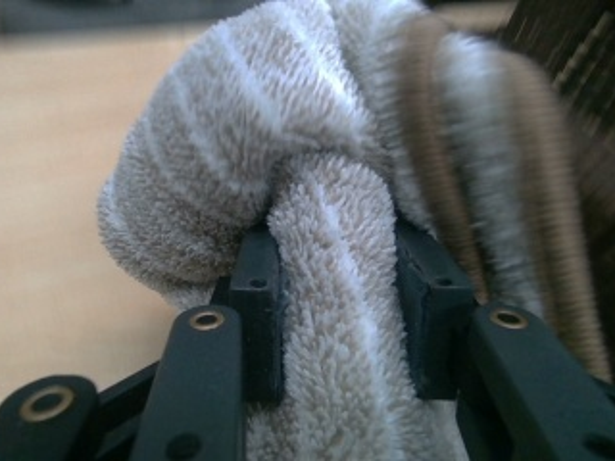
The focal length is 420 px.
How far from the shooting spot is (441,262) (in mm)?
84

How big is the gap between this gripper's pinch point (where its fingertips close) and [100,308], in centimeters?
11.5

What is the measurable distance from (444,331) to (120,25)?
1729 millimetres

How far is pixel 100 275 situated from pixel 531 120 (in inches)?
6.90

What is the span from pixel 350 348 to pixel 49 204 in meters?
0.192

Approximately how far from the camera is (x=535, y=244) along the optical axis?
9.1cm

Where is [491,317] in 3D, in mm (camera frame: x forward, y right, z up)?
(73, 32, -15)

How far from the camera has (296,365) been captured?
79 mm

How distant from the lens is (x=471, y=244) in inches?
3.75

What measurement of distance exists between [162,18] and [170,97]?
1.737 meters

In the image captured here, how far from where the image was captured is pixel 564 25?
0.854ft

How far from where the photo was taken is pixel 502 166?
87mm

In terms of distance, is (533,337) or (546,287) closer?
(533,337)

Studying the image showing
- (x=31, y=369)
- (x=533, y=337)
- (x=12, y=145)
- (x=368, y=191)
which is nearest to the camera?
(x=533, y=337)

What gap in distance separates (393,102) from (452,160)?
0.018 meters

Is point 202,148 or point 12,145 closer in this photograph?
point 202,148

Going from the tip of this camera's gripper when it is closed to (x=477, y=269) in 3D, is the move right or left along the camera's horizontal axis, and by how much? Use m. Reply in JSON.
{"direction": "right", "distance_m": 0.033}

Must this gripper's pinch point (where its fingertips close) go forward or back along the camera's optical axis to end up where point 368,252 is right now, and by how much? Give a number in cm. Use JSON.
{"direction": "back", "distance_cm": 2.7}

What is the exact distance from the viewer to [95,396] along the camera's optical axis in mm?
59

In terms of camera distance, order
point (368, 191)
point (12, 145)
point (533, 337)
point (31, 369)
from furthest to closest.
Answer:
point (12, 145) → point (31, 369) → point (368, 191) → point (533, 337)

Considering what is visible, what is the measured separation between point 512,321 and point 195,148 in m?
0.071

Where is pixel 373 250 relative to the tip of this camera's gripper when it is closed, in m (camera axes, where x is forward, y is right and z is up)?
(-0.027, 0.008, 0.002)

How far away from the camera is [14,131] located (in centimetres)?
23.4

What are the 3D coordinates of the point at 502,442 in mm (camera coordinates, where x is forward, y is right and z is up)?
(66, 31, -33)

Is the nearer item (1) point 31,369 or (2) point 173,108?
(2) point 173,108

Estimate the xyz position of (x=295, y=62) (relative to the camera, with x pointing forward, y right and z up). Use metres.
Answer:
(0.085, -0.003, 0.034)

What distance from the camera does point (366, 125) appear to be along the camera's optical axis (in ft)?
0.286
